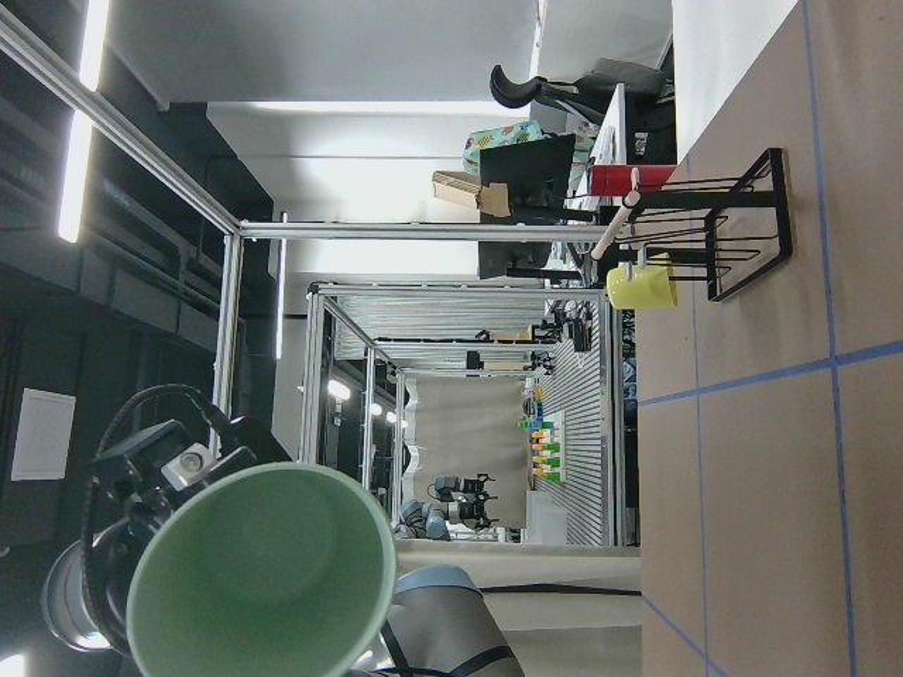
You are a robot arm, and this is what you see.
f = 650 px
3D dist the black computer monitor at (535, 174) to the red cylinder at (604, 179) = 99.3 cm
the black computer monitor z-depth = 229.0 cm
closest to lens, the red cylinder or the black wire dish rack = the black wire dish rack
